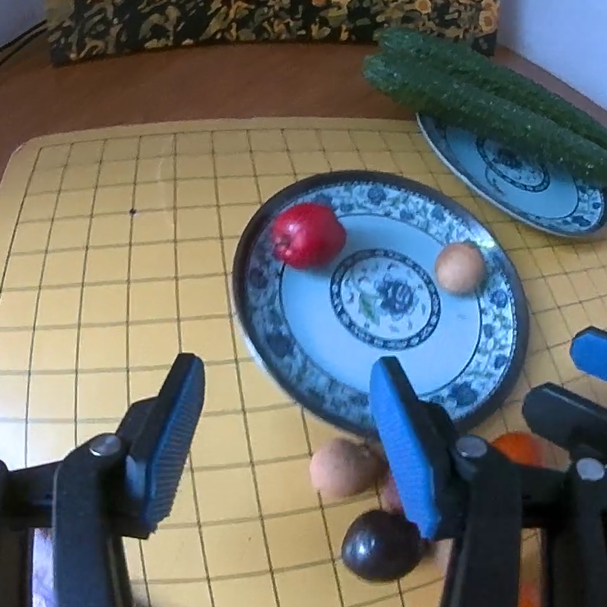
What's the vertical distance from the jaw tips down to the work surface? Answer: Roughly 45 mm
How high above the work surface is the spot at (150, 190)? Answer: Roughly 0 mm
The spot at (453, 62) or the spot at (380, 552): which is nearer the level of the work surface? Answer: The spot at (380, 552)
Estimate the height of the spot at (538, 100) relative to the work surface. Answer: Roughly 52 mm
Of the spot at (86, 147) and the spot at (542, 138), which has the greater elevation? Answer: The spot at (542, 138)
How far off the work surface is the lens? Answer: Roughly 170 mm
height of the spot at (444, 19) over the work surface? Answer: Roughly 37 mm
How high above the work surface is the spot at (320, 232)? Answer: Roughly 31 mm
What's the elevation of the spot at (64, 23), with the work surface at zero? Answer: Roughly 39 mm
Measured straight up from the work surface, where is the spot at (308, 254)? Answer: Roughly 25 mm
